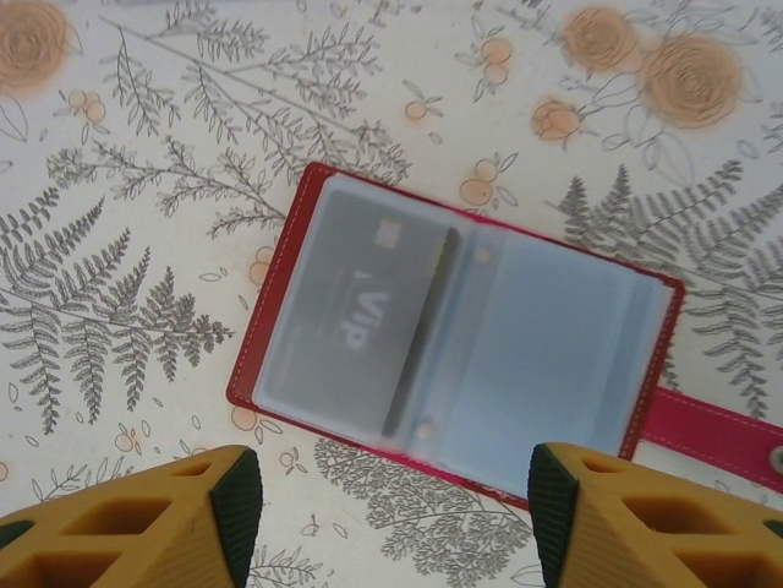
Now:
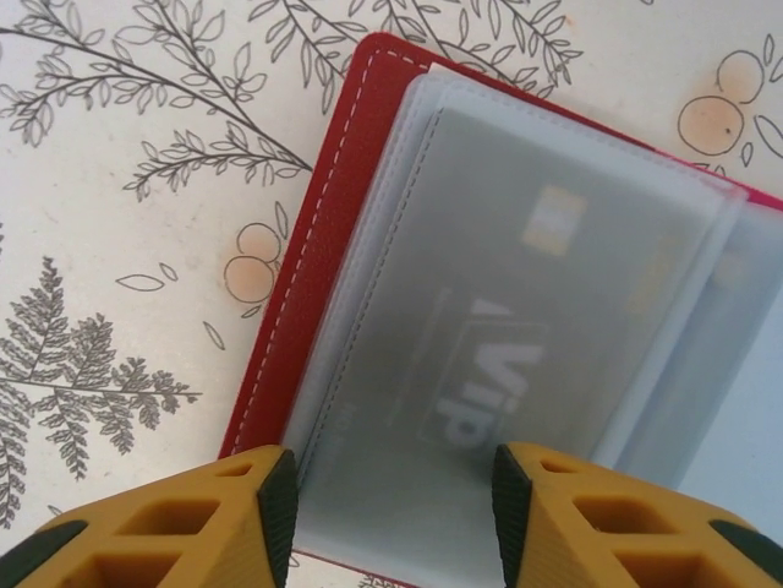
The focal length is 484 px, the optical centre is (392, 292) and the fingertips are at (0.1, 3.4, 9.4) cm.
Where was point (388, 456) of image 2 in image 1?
[322, 352]
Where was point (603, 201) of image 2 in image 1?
[409, 225]
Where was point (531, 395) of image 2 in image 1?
[386, 317]
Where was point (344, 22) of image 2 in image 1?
[306, 158]
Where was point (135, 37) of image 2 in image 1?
[216, 169]
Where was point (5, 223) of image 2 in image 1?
[152, 251]
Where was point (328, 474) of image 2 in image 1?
[288, 365]
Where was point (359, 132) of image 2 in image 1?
[305, 203]
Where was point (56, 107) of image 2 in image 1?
[180, 200]
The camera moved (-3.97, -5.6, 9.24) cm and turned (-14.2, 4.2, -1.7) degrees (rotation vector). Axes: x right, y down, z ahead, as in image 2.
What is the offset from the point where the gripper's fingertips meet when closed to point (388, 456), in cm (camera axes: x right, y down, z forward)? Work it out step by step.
Match in image 1: (322, 352)
Lens distortion: small
Without the rotation = (322, 352) rotated by (14.2, -4.2, 1.7) degrees = (285, 229)
Shift in y = 229 − 456 = -227 px
Pixels from centre = 229 − 292 = -63 px
Depth = (focal length × move down − pixels from centre × move ahead) / shift = (484 × (-5.6) − (-63) × 9.24) / (-227) = (-2710.4 − (-582.12)) / (-227) = -2128.28 / (-227) = 9.4 cm
Right of the camera = (x − centre x) × depth / focal length = (388 − 392) × 9.4 / 484 = -0.1 cm
Down from the camera = (y − centre y) × depth / focal length = (456 − 292) × 9.4 / 484 = 3.2 cm
From the fingertips = (right, down, depth) − fingertips = (-0.1, 3.2, 9.4) − (0.1, 3.4, 9.4) = (-0.2, -0.2, 0.0) cm
Between the fingers? yes
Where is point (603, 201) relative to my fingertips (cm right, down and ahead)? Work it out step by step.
Match in image 1: (409, 225)
Lens distortion: small
Without the rotation = (409, 225) rotated by (14.2, -4.2, 1.7) degrees = (377, 96)
Shift in x = 377 − 603 = -226 px
Pixels from centre = 377 − 392 = -15 px
Depth = (focal length × move right − pixels from centre × move ahead) / shift = (484 × (-3.97) − (-15) × 9.24) / (-226) = (-1921.48 − (-138.6)) / (-226) = -1782.88 / (-226) = 7.9 cm
Right of the camera = (x − centre x) × depth / focal length = (603 − 392) × 7.9 / 484 = 3.4 cm
Down from the camera = (y − centre y) × depth / focal length = (201 − 292) × 7.9 / 484 = -1.5 cm
From the fingertips = (right, down, depth) − fingertips = (3.4, -1.5, 7.9) − (0.1, 3.4, 9.4) = (3.3, -4.9, -1.5) cm
Between the fingers? no
